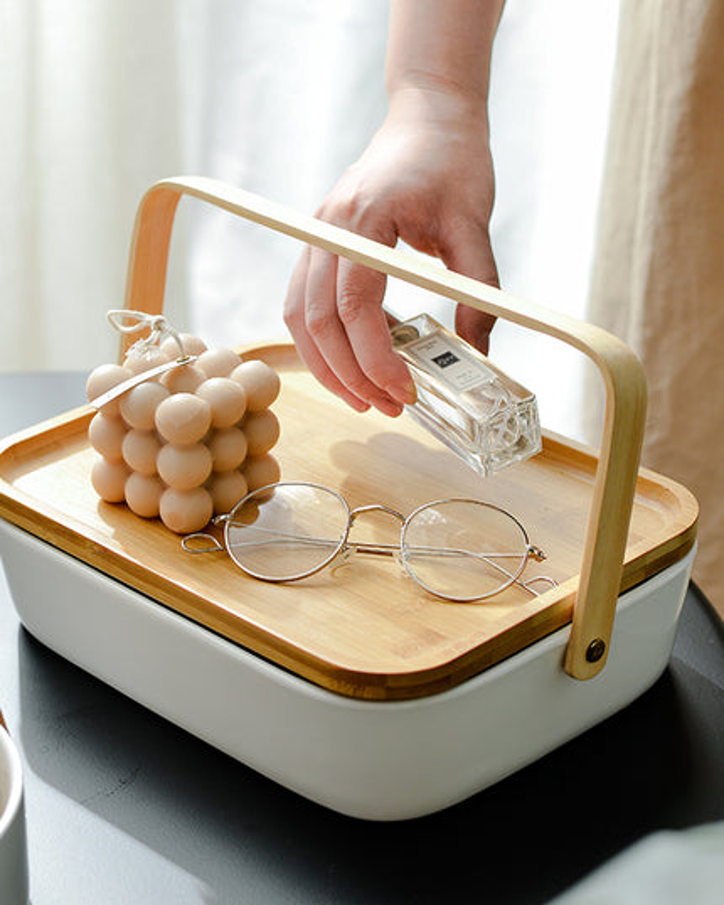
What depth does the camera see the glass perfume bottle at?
75.3 cm
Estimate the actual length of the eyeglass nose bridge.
2.0 cm
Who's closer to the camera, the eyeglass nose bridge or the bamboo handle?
the bamboo handle
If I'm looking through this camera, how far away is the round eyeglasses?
74.0 cm
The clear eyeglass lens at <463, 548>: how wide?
4.8 cm
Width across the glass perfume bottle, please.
3.7 cm
